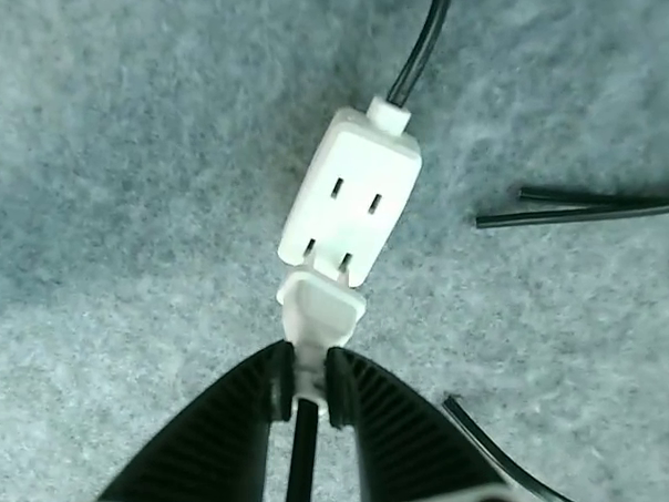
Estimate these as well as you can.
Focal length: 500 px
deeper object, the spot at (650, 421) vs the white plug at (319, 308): the spot at (650, 421)
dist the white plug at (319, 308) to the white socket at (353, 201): 3.0cm
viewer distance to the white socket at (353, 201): 13.5cm
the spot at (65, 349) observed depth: 19.8cm
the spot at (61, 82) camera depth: 15.7cm
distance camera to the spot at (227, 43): 14.9cm
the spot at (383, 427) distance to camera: 9.6cm
